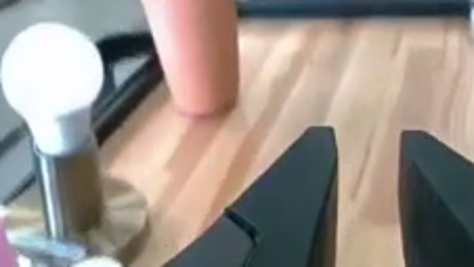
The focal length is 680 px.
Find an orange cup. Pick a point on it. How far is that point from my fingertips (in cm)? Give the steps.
Where the fingertips would meet: pixel (371, 172), depth ≈ 11.0 cm
Orange cup: pixel (189, 13), depth ≈ 56.5 cm
Forward = object depth − fingertip depth = 56.5 − 11.0 = 45.5 cm
Right of the fingertips ≈ -10.8 cm
Down from the fingertips ≈ -5.2 cm
Distance = √(forward² + right² + down²) = √(45.5² + (-10.8)² + (-5.2)²) = 47.1 cm
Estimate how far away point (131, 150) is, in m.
0.577
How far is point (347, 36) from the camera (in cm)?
75.6
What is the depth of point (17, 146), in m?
2.354
